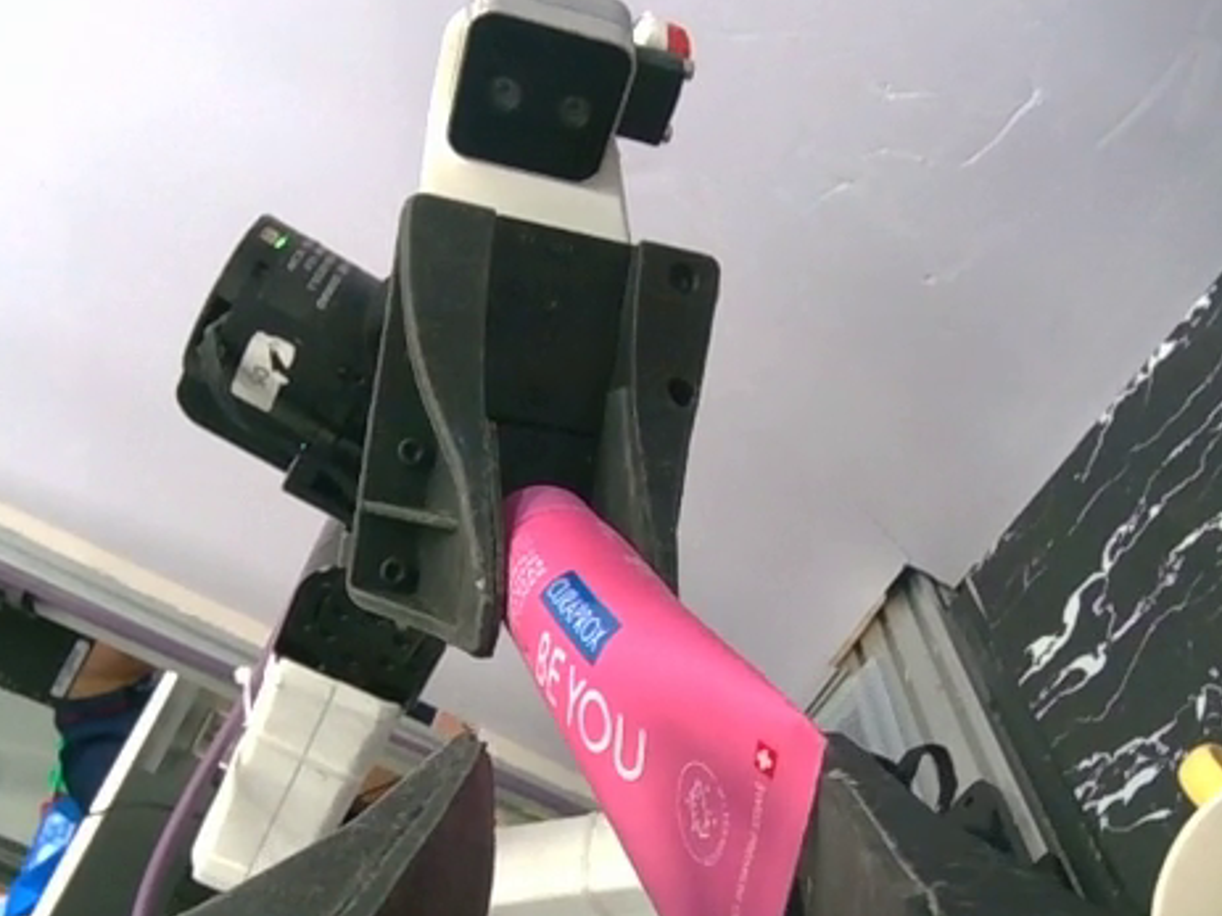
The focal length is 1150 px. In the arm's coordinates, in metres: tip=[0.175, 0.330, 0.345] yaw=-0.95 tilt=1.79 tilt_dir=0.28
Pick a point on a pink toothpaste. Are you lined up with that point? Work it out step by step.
Pink toothpaste: pixel (695, 743)
Going straight down, the gripper lands at: (678, 766)
Error right in the image ≈ 0.004 m
Error up in the image ≈ -0.001 m
Image right, in the arm's axes = (cos(yaw), sin(yaw)) = (cos(-0.95), sin(-0.95)) = (0.582, -0.813)
Image up, in the arm's axes = (-sin(yaw), cos(yaw)) = (0.813, 0.582)
Move = error right * image right + error up * image up = 0.004 * (0.582, -0.813) + (-0.001) * (0.813, 0.582) = (0.002, -0.004) m
Target = tip + move = (0.175, 0.330) + (0.002, -0.004) = (0.177, 0.326) m
Length of the move = sqrt(0.002^2 + (-0.004)^2) = 0.004 m
Lined up (within 0.02 m)? 0.004 < 0.02, so yes
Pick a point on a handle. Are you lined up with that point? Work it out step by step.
Handle: pixel (1215, 764)
Going straight down, the gripper lands at: (678, 766)
Error right in the image ≈ -0.001 m
Error up in the image ≈ 0.155 m
Image right, in the arm's axes = (cos(yaw), sin(yaw)) = (cos(-0.95), sin(-0.95)) = (0.582, -0.813)
Image up, in the arm's axes = (-sin(yaw), cos(yaw)) = (0.813, 0.582)
Move = error right * image right + error up * image up = -0.001 * (0.582, -0.813) + 0.155 * (0.813, 0.582) = (0.125, 0.091) m
Target = tip + move = (0.175, 0.330) + (0.125, 0.091) = (0.300, 0.421) m
Length of the move = sqrt(0.125^2 + 0.091^2) = 0.155 m
Lined up (within 0.02 m)? 0.155 >= 0.02, so no
